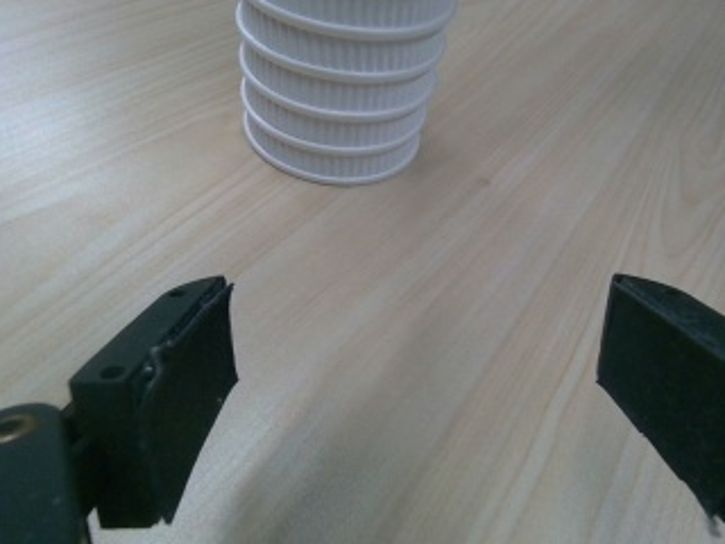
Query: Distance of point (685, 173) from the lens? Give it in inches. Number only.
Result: 9
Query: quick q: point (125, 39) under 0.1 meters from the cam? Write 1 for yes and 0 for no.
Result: 0
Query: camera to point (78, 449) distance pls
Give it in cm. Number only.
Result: 6
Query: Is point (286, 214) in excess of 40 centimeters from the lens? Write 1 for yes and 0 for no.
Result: 0
